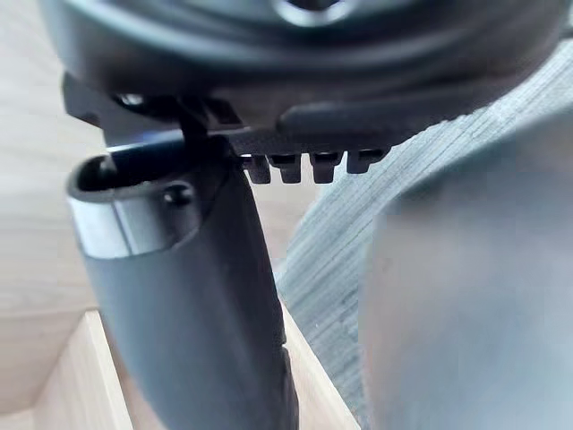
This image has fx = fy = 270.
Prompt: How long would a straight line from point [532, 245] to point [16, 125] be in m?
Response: 0.366

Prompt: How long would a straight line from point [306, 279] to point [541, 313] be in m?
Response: 0.652

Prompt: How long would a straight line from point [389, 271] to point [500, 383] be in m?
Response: 0.048

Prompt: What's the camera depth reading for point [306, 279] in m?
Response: 0.717

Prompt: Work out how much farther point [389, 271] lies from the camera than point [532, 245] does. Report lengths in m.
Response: 0.023

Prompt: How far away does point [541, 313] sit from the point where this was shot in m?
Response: 0.081

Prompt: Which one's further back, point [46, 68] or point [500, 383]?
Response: point [46, 68]

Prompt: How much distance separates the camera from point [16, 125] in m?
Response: 0.239

